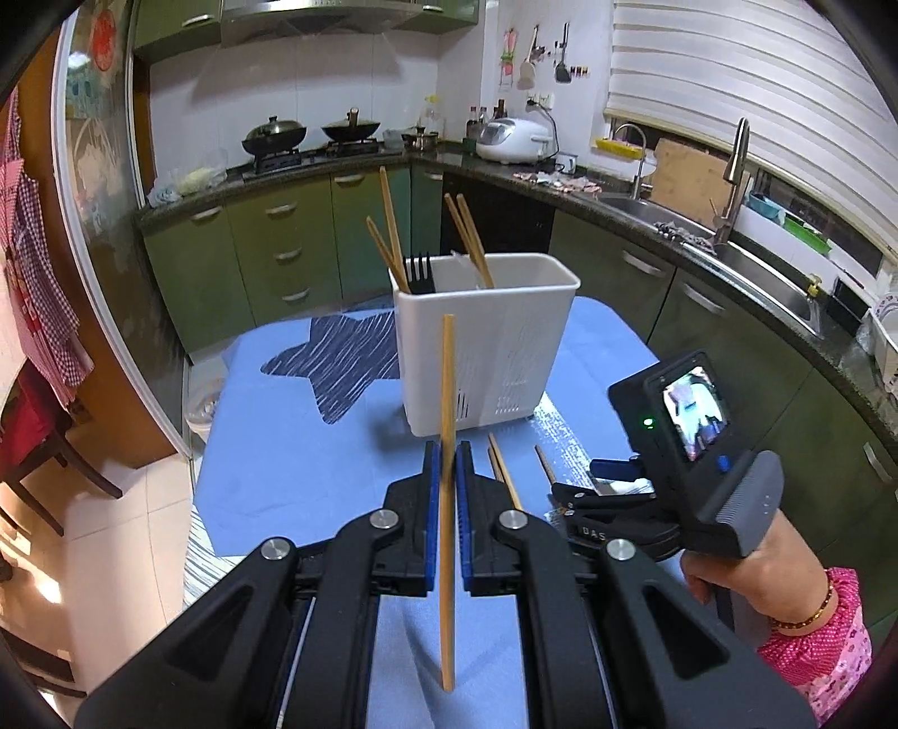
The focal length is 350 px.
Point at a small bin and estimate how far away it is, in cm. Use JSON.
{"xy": [509, 327], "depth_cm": 25.9}
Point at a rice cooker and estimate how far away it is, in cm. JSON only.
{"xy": [506, 140], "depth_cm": 118.1}
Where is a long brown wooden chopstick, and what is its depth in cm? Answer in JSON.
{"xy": [397, 272], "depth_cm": 24.1}
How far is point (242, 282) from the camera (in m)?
1.341
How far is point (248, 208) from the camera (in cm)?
115.1
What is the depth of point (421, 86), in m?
1.617
